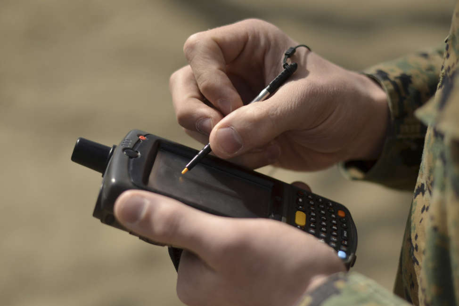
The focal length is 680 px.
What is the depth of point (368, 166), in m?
0.48
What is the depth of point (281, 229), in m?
0.32
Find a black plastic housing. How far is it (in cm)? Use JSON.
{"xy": [227, 184], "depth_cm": 38.0}
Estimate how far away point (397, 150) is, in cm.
45.3
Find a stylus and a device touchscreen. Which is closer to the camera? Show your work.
Stylus: at (257, 98), depth: about 41.6 cm
Device touchscreen: at (209, 187), depth: about 37.0 cm
Comparison: 37.0 < 41.6
Closer: device touchscreen
